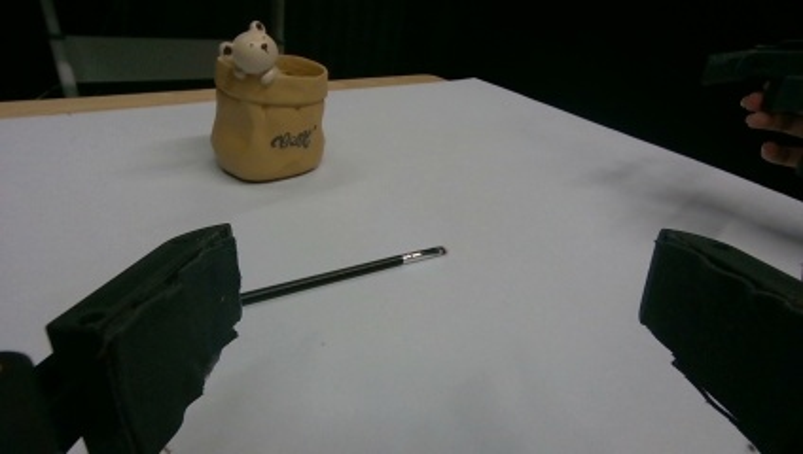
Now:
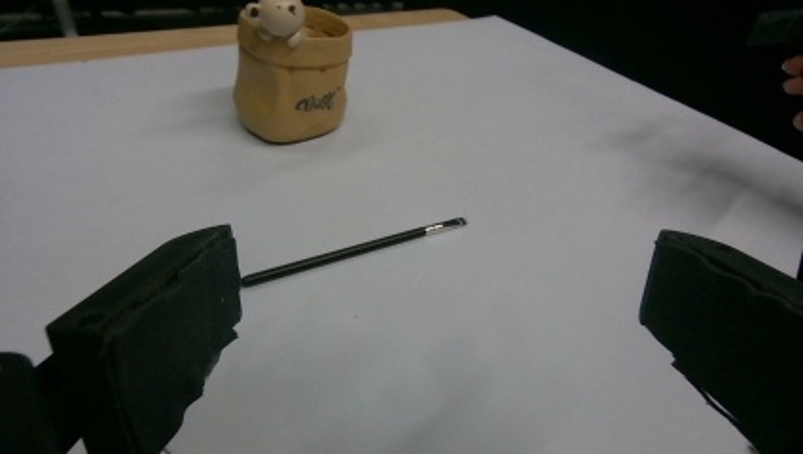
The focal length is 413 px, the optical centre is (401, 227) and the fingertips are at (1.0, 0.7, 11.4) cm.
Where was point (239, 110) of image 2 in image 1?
[216, 153]
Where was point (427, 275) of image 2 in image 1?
[404, 301]
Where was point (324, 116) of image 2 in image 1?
[301, 154]
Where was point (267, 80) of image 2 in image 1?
[242, 117]
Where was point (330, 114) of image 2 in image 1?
[307, 153]
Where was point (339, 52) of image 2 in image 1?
[314, 91]
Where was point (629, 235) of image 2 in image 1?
[617, 260]
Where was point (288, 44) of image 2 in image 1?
[262, 81]
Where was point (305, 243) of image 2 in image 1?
[278, 273]
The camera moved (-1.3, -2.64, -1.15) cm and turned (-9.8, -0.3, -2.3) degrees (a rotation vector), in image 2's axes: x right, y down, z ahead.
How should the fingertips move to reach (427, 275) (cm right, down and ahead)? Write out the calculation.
Same point in image 1: (404, 301)
Lens distortion: small
With the camera's turn undone = (404, 301) rotated by (9.8, 0.3, 2.3) degrees = (405, 230)
Shift in y = 230 - 275 = -45 px
Pixels from centre = 230 - 227 = 3 px
Depth = (focal length * move down - pixels from centre * move ahead) / shift = (413 * (-2.64) - 3 * (-1.15)) / (-45) = (-1090.32 - (-3.45)) / (-45) = -1086.87 / (-45) = 24.2 cm
Right of the camera = (x - centre x) * depth / focal length = (427 - 401) * 24.2 / 413 = 1.5 cm
Down from the camera = (y - centre y) * depth / focal length = (275 - 227) * 24.2 / 413 = 2.8 cm
Offset = (right, down, depth) - fingertips = (1.5, 2.8, 24.2) - (1.0, 0.7, 11.4) = (0.5, 2.1, 12.8) cm
Would closing now pinch that exact spot? no
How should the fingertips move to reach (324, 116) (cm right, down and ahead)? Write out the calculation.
Same point in image 1: (301, 154)
Lens distortion: small
With the camera's turn undone = (301, 154) rotated by (9.8, 0.3, 2.3) degrees = (303, 74)
Shift in y = 74 - 116 = -42 px
Pixels from centre = 74 - 227 = -153 px
Depth = (focal length * move down - pixels from centre * move ahead) / shift = (413 * (-2.64) - (-153) * (-1.15)) / (-42) = (-1090.32 - 175.95) / (-42) = -1266.27 / (-42) = 30.1 cm
Right of the camera = (x - centre x) * depth / focal length = (324 - 401) * 30.1 / 413 = -5.6 cm
Down from the camera = (y - centre y) * depth / focal length = (116 - 227) * 30.1 / 413 = -8.1 cm
Offset = (right, down, depth) - fingertips = (-5.6, -8.1, 30.1) - (1.0, 0.7, 11.4) = (-6.6, -8.8, 18.7) cm
Would closing now pinch that exact spot? no
